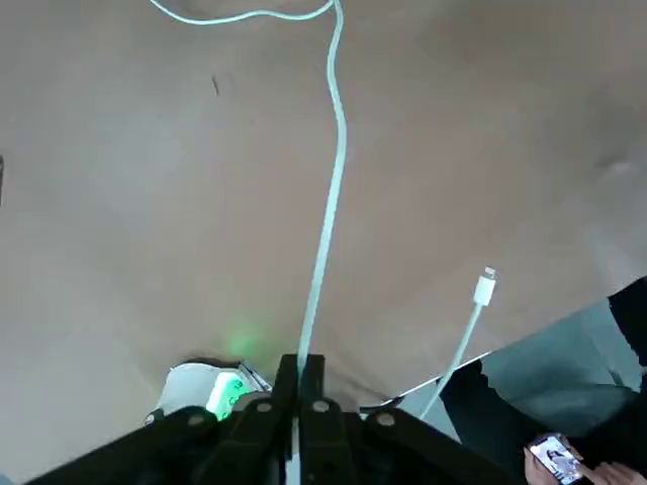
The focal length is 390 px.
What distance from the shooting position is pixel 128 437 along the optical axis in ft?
0.314

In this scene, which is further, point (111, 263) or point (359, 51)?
point (111, 263)

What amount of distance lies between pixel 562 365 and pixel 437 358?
1.094 metres

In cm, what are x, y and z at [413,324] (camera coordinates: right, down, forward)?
(12.8, 11.1, 56.7)

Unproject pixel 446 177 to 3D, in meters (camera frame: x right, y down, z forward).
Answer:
(0.143, -0.084, 0.464)

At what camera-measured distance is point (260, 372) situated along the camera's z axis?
0.654m

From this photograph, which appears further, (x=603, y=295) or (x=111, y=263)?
(x=111, y=263)

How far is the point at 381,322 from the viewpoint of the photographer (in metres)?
0.573

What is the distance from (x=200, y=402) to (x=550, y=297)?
0.521 m

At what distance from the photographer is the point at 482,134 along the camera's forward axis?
0.437 m

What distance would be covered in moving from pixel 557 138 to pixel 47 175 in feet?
2.142

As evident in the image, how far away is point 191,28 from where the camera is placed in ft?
1.414

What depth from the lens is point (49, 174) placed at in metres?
0.540

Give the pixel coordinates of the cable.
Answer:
[329,202]

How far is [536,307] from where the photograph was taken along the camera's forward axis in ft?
1.720

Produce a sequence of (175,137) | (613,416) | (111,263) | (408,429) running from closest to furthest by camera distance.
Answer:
(408,429)
(175,137)
(111,263)
(613,416)

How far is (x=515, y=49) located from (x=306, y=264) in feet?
1.142

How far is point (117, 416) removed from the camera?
0.760 m
